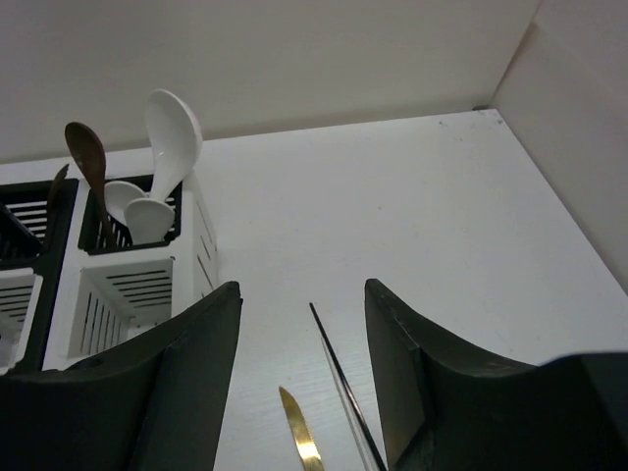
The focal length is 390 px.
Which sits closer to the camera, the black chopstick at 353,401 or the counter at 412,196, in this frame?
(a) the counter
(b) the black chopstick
(b) the black chopstick
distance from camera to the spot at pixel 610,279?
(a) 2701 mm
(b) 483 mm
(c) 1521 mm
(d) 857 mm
(b) 483 mm
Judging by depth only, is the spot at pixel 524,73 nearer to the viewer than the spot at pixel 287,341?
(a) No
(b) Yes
(a) No
